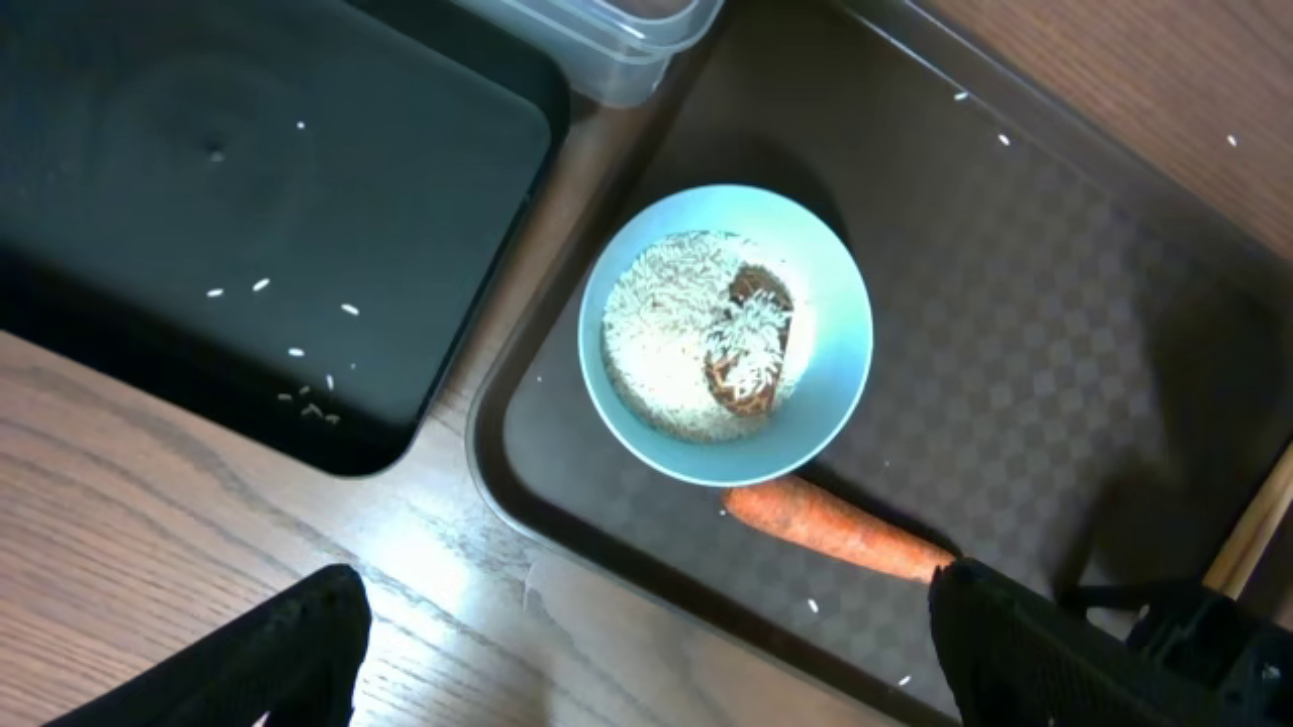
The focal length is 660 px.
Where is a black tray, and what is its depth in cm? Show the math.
Location: (1065, 433)
Endpoints: (735, 634), (1077, 121)
Size in the image = sqrt((1077 - 735)^2 + (634 - 121)^2) = 617 px
Real size: about 30.6 cm
Distance = focal length * real size / size in the image = 660 * 30.6 / 617 = 32.7 cm
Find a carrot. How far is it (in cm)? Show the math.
Location: (788, 507)
Endpoints: (828, 554), (847, 503)
Size in the image = sqrt((847 - 828)^2 + (554 - 503)^2) = 54 px
Real size: about 2.5 cm
Distance = focal length * real size / size in the image = 660 * 2.5 / 54 = 30.6 cm
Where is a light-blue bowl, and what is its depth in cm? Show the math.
Location: (724, 209)
Endpoints: (725, 186), (725, 485)
Size in the image = 485 - 186 = 299 px
Real size: about 12.5 cm
Distance = focal length * real size / size in the image = 660 * 12.5 / 299 = 27.6 cm
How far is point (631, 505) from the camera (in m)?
0.31
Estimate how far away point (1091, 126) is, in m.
0.33
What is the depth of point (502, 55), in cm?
27.6
